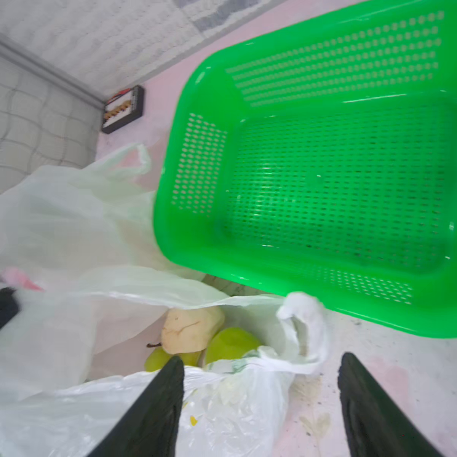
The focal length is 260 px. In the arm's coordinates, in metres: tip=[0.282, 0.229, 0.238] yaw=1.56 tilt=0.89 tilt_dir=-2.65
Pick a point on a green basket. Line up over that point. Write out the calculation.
Green basket: pixel (357, 179)
Where the gripper would land: (364, 326)
Error right in the picture ≈ 0.009 m (as if seen from straight overhead; perspective puts the point's pixel left of the landing spot)
Error up in the picture ≈ 0.156 m
Picture right, in the arm's axes = (cos(yaw), sin(yaw)) = (cos(1.56), sin(1.56)) = (0.011, 1.000)
Picture up, in the arm's axes = (-sin(yaw), cos(yaw)) = (-1.000, 0.011)
Move = error right × picture right + error up × picture up = 0.009 × (0.011, 1.000) + 0.156 × (-1.000, 0.011) = (-0.156, 0.011) m
Target = tip + move = (0.282, 0.229) + (-0.156, 0.011) = (0.126, 0.240) m
Distance to move = √((-0.156)² + 0.011²) = 0.156 m
Lined up to begin with (within 0.02 m)? 0.156 ≥ 0.02, so no
